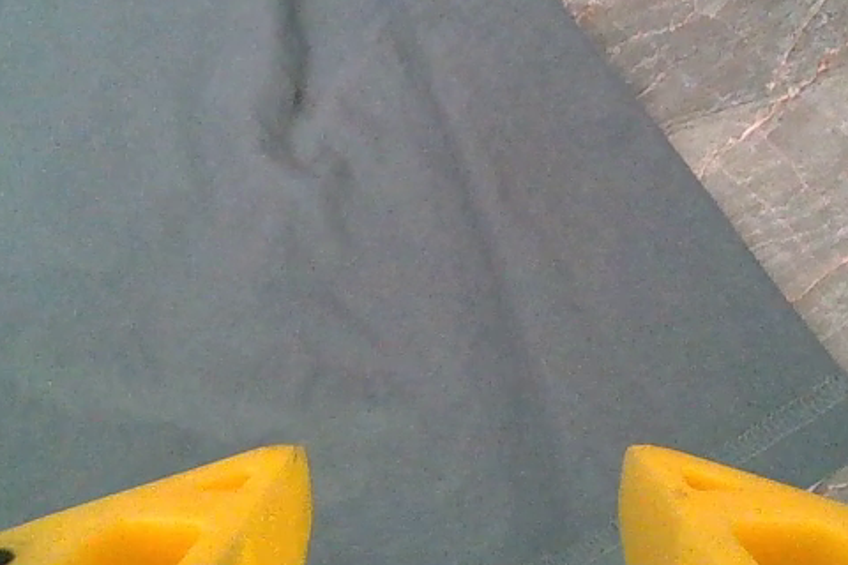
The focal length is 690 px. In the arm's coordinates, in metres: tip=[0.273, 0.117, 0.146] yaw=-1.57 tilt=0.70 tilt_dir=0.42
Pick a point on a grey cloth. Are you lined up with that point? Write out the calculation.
Grey cloth: at (265, 163)
Spot straight below the gripper: (602, 401)
Offset right in the image: about -0.124 m
Offset up in the image: about 0.086 m
Image right, in the arm's axes = (cos(yaw), sin(yaw)) = (cos(-1.57), sin(-1.57)) = (0.001, -1.000)
Image up, in the arm's axes = (-sin(yaw), cos(yaw)) = (1.000, 0.001)
Move = offset right * image right + offset up * image up = -0.124 * (0.001, -1.000) + 0.086 * (1.000, 0.001) = (0.086, 0.124) m
Goal = tip + move = (0.273, 0.117) + (0.086, 0.124) = (0.359, 0.241) m
Distance to move = sqrt(0.086^2 + 0.124^2) = 0.151 m
Lined up (within 0.02 m)? 0.151 >= 0.02, so no
